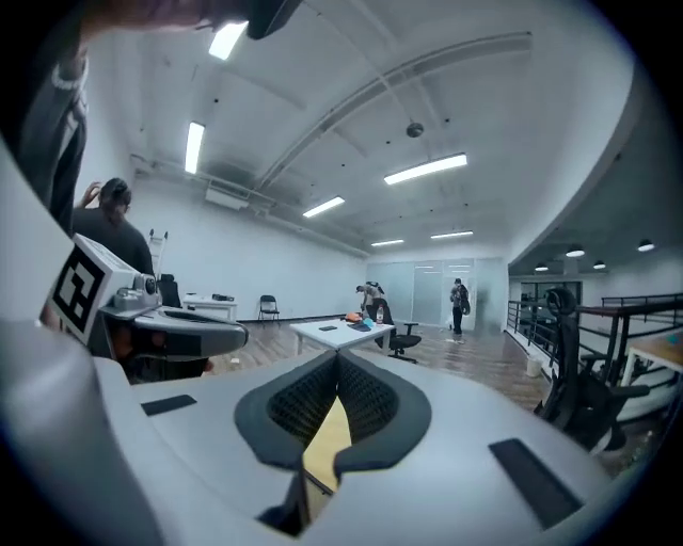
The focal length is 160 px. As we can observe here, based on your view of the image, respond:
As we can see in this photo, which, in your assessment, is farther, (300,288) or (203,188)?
(300,288)

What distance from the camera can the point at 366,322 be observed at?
1592 mm

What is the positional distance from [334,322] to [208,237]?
3.725m

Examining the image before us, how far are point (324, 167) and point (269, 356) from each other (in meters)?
3.783

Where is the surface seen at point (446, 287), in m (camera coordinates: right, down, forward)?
(3.663, 0.579, 4.914)

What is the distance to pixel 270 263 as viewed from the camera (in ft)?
14.425

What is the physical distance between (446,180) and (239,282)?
560.0cm

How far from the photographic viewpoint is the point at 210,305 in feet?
6.613

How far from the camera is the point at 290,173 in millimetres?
3362

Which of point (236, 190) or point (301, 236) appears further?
point (301, 236)

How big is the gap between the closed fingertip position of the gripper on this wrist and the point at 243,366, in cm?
242.9

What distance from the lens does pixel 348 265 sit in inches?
259.31

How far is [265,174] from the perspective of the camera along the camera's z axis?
3066 millimetres

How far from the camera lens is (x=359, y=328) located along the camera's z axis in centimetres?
143.3

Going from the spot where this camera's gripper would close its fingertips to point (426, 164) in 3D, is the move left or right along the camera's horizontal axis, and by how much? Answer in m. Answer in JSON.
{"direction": "right", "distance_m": 1.191}

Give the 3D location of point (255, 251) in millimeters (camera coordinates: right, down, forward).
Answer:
(-2260, -524, 4105)

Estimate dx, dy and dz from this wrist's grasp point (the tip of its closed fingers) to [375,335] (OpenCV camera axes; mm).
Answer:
(332, 532, 1274)

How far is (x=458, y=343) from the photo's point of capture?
306.2 centimetres

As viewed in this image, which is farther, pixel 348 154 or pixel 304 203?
pixel 304 203

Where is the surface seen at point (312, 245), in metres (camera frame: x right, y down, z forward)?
(-0.908, -0.835, 5.411)

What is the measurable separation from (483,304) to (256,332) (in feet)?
21.243

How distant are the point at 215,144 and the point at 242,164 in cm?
71.2

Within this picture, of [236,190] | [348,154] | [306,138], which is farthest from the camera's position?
[236,190]

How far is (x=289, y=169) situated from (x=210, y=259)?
2.832m

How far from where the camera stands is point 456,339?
338.5 cm

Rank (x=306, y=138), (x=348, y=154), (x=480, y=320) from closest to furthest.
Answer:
(x=306, y=138), (x=348, y=154), (x=480, y=320)

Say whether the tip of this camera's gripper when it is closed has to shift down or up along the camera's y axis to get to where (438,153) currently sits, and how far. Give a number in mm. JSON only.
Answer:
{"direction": "up", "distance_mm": 2243}
